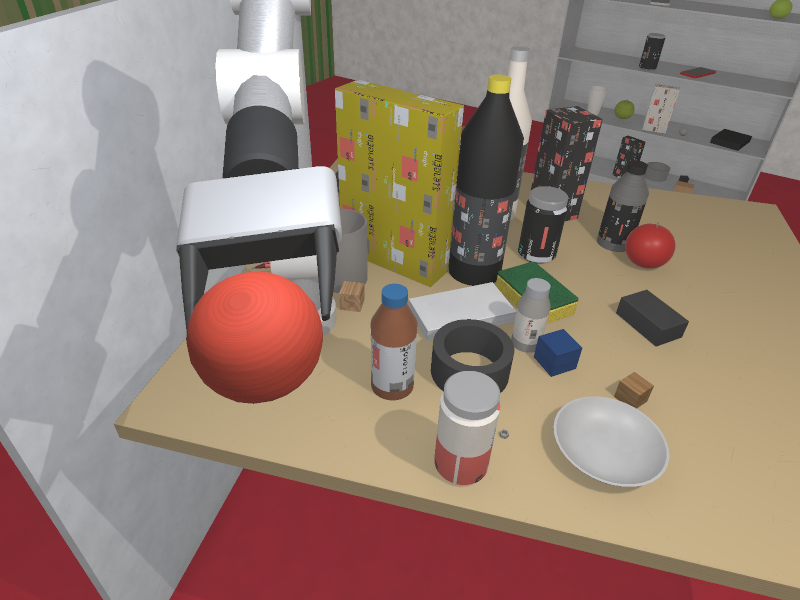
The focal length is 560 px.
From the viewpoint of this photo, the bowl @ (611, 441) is 26 inches away.
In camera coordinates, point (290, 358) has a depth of 12 inches.
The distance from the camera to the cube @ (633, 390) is 27 inches.
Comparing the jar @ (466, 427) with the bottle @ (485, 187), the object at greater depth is the bottle.
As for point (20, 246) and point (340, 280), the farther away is point (340, 280).
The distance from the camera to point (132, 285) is 36 inches.
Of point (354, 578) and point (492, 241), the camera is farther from point (354, 578).
